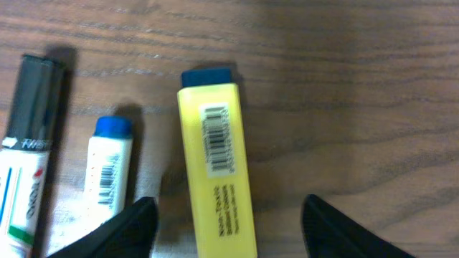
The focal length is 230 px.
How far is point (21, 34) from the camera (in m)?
0.102
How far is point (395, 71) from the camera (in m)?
0.123
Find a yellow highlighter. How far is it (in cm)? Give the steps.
Position in the image: (211, 117)
Edges: (187, 168), (246, 161)
Size in pixels = √((246 - 187)² + (168 - 161)²) = 59 px
Real size ≈ 2.5 cm
Distance from the camera = focal length · real size / size in pixels = 230 · 2.5 / 59 = 9.7 cm
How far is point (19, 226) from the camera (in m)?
0.089
